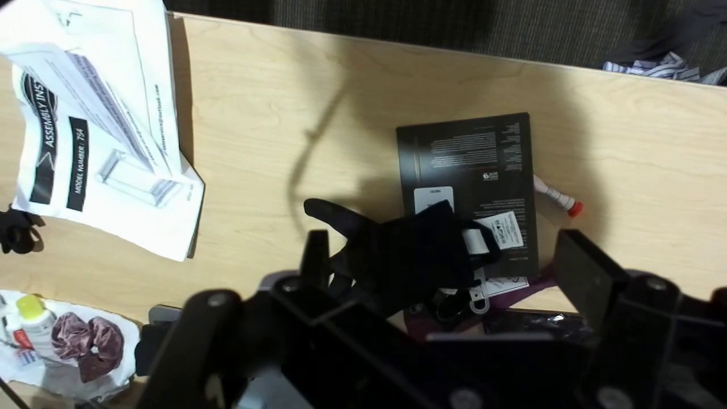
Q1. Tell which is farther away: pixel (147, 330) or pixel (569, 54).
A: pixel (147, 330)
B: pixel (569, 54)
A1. B

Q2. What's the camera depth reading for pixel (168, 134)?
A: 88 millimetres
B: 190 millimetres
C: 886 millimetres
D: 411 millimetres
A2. D

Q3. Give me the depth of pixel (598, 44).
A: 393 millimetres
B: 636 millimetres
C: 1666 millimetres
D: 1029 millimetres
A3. D

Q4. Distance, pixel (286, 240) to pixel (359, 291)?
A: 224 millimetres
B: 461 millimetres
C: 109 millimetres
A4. C

